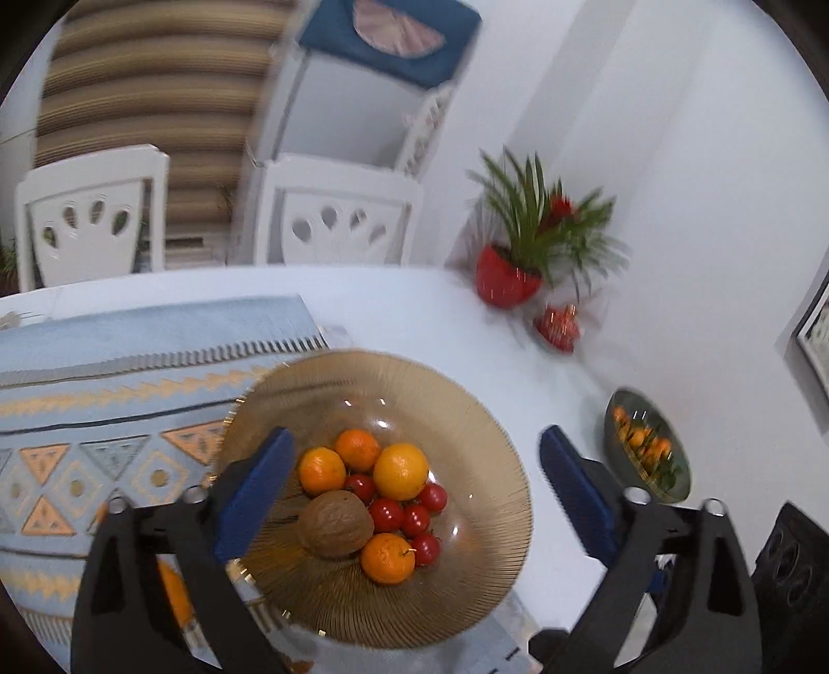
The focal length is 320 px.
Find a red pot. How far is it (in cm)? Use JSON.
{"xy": [502, 284], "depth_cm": 64.9}
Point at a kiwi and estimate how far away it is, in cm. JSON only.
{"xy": [335, 525], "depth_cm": 21.1}
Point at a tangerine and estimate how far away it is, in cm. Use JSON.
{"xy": [320, 469], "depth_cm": 25.1}
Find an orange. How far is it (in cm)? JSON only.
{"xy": [387, 558], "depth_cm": 21.0}
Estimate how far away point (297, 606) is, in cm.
15.3
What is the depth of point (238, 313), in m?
0.389
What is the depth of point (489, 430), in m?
0.315
